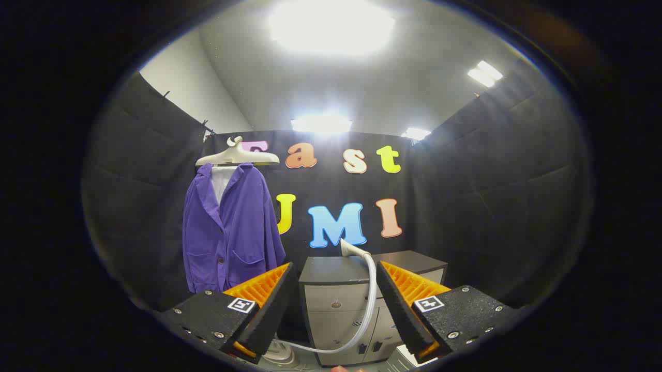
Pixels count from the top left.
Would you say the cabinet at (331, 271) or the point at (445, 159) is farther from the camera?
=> The point at (445, 159).
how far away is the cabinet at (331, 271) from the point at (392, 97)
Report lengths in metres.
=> 2.924 m.
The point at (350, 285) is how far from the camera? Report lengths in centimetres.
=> 43.6 cm.
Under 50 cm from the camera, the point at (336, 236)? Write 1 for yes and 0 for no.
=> 0
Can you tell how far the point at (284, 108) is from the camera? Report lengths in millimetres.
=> 2606 mm.
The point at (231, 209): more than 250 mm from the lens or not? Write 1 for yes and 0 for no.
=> 1
